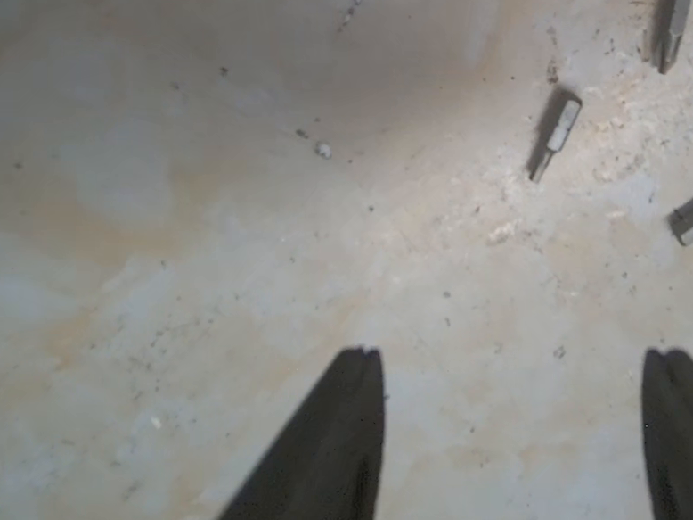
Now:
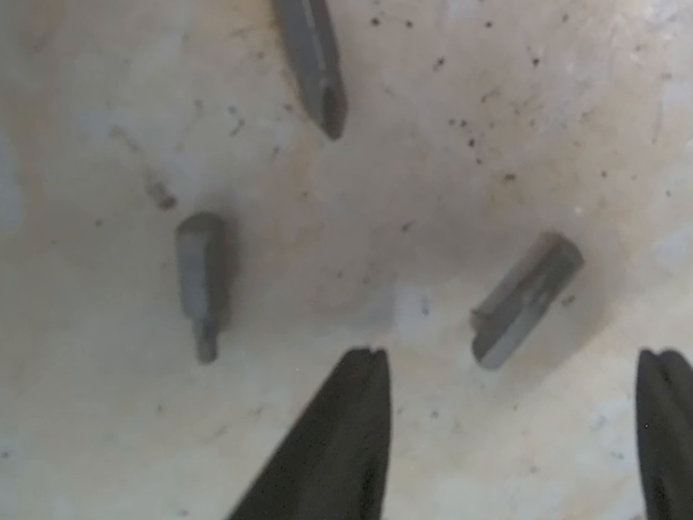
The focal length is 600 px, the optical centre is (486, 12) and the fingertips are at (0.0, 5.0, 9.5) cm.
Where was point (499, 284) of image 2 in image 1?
out of view
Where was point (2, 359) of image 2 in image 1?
[410, 141]
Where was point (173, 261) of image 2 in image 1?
[537, 115]
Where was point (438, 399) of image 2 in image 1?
[631, 264]
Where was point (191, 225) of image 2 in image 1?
[564, 95]
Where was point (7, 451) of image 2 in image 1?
[373, 206]
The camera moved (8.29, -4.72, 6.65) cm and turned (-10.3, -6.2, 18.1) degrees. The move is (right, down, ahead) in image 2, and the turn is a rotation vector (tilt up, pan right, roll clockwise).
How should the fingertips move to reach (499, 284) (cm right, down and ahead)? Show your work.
Match in image 1: out of view, so can't triangulate
Estimated depth ≈ 10.0 cm
Right of the camera ≈ 0.2 cm
Down from the camera ≈ 4.2 cm
Offset = (right, down, depth) − fingertips = (0.2, 4.2, 10.0) − (0.0, 5.0, 9.5) = (0.2, -0.8, 0.5) cm
Between the fingers? maybe
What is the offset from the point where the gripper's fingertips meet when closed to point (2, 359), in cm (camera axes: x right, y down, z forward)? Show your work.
Match in image 1: (410, 141)
Lens distortion: small
Corrected for the turn = (410, 141) rotated by (10.3, 6.2, -18.1) degrees = (501, 39)
Disparity in x = 501 − 2 = 499 px
Pixels from centre = 501 − 486 = 15 px
Depth = (focal length × move right − pixels from centre × move ahead) / disparity = (600 × 8.29 − 15 × 6.65) / 499 = (4974 − 99.75) / 499 = 4874.25 / 499 = 9.8 cm
Right of the camera ≈ -7.9 cm
Down from the camera ≈ 5.3 cm
Offset = (right, down, depth) − fingertips = (-7.9, 5.3, 9.8) − (0.0, 5.0, 9.5) = (-7.9, 0.3, 0.3) cm
Between the fingers? no
